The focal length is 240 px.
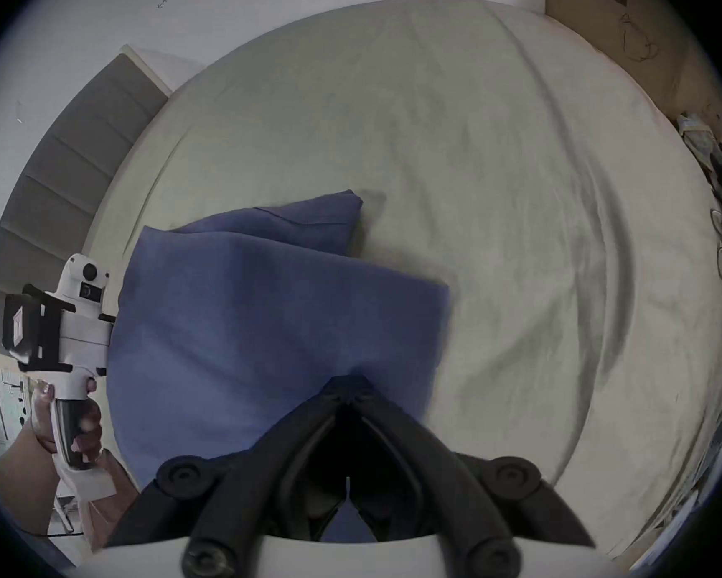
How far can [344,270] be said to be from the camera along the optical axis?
0.399ft

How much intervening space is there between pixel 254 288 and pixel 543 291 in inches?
6.29

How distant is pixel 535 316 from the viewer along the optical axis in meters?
0.101

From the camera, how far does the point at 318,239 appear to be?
134mm

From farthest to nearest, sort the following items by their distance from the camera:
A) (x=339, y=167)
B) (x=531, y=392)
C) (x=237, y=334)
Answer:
(x=339, y=167) > (x=237, y=334) > (x=531, y=392)

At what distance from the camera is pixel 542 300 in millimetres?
101

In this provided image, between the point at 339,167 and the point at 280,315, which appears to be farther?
the point at 339,167

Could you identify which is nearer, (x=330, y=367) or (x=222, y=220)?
(x=330, y=367)

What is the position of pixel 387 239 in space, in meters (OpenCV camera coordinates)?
(0.015, -0.027, 0.129)

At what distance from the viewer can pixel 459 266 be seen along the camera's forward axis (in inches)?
4.57

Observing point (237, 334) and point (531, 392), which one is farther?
point (237, 334)

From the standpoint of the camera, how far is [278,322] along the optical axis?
123 millimetres

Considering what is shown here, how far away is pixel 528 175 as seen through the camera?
118 mm

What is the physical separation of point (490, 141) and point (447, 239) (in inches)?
3.52

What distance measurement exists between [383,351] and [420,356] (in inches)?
0.70

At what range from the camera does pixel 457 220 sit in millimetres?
122

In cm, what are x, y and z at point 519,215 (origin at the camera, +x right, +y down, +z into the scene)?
(9.3, -4.2, 11.4)

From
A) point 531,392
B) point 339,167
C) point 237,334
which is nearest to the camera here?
point 531,392

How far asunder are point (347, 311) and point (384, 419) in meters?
0.059

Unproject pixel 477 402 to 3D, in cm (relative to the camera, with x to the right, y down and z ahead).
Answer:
(5.9, 5.7, 10.2)

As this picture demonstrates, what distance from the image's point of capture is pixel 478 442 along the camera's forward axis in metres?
0.096

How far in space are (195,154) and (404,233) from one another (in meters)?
0.286

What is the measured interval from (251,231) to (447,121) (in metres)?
0.164
